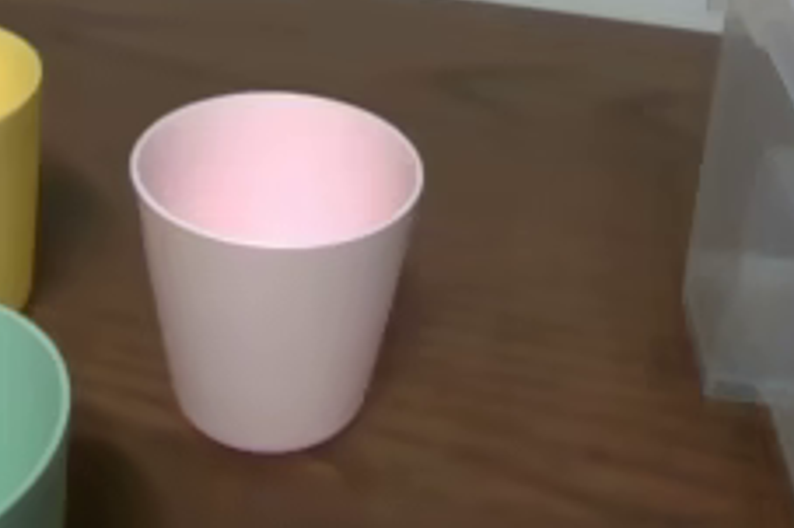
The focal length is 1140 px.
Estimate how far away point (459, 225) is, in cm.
44.1
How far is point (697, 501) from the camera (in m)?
0.331
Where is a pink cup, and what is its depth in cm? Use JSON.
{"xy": [274, 176], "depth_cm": 34.2}
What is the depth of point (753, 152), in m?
0.317
